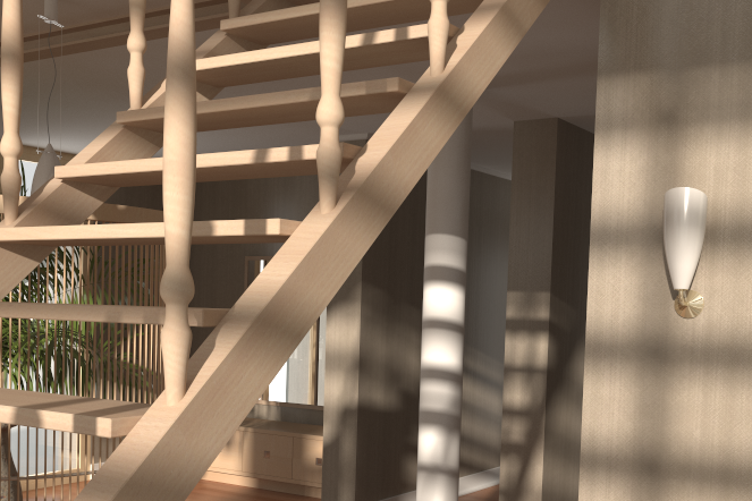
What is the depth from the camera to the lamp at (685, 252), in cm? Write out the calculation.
Opposite edges: (685, 186), (681, 317)
Real size parallel to the image plane: about 36.2 cm
Size in pixels = sqrt((685 - 681)^2 + (317 - 186)^2) = 131 px
Focal length: about 1010 px
Depth = focal length * real size / size in pixels = 1010 * 36.2 / 131 = 279.1 cm
